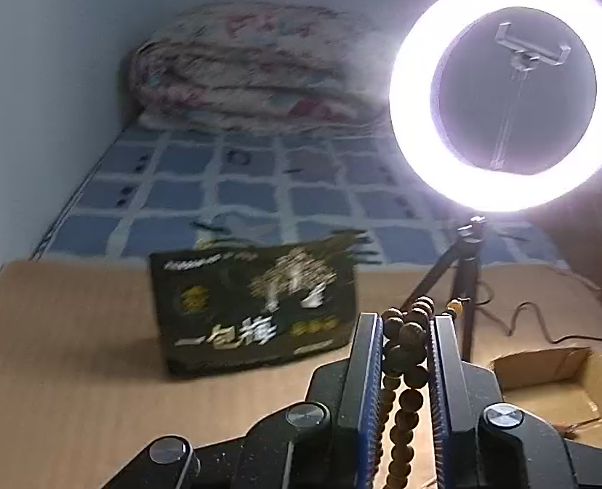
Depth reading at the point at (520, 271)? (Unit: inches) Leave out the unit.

28.9

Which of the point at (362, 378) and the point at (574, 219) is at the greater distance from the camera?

point at (574, 219)

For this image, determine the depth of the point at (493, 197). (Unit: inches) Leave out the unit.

18.1

